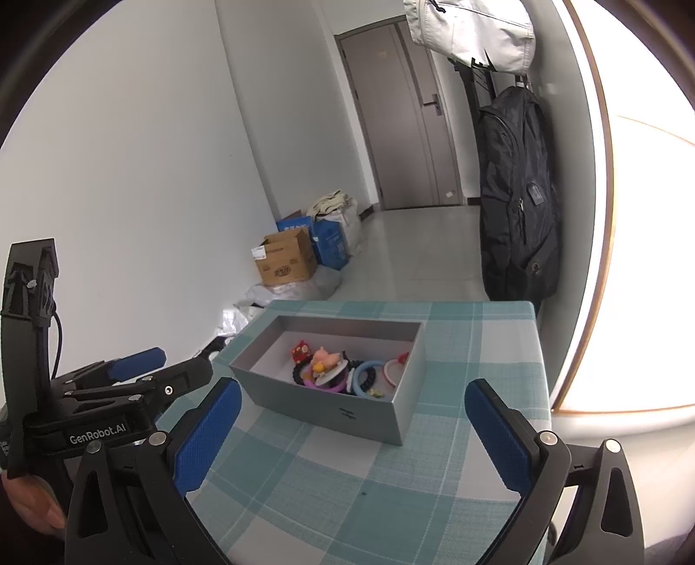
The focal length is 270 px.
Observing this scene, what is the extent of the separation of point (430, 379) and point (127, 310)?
1.078m

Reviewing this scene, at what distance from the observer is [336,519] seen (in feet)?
0.512

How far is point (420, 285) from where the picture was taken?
4.154ft

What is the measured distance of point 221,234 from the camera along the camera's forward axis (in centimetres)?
114.6

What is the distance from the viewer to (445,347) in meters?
0.296

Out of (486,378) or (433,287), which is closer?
(486,378)

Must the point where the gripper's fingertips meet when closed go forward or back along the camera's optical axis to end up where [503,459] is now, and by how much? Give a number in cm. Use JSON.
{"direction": "back", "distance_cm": 6.4}

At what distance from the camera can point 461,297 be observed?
1098 millimetres

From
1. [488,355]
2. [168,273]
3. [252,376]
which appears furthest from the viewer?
[168,273]

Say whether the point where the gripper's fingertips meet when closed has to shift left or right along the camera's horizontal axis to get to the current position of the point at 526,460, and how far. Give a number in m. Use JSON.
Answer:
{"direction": "right", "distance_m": 0.047}

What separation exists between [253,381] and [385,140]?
2.576 metres

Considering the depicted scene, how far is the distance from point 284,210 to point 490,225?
4.512 feet

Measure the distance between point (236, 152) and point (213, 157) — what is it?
0.157 meters

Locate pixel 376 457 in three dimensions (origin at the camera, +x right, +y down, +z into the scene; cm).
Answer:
(1.9, 13.2, 20.0)

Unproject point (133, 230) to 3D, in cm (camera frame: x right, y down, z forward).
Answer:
(-85.8, -27.7, 75.2)

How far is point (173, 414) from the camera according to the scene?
0.284 m

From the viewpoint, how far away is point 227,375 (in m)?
0.339

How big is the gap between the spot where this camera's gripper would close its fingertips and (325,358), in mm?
157

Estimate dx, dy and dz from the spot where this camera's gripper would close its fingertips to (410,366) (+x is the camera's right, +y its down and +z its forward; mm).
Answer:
(44, 15, 79)

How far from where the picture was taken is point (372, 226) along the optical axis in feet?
7.438

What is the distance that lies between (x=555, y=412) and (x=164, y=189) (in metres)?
1.481

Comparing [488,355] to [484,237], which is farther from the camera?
[484,237]

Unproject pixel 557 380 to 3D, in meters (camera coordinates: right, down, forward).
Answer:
(0.378, 0.146, 0.377)

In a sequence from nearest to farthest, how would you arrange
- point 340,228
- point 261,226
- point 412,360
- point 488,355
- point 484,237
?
point 412,360, point 488,355, point 484,237, point 261,226, point 340,228

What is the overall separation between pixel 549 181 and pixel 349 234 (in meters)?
1.404

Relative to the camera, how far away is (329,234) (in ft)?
4.876

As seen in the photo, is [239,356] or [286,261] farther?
[286,261]
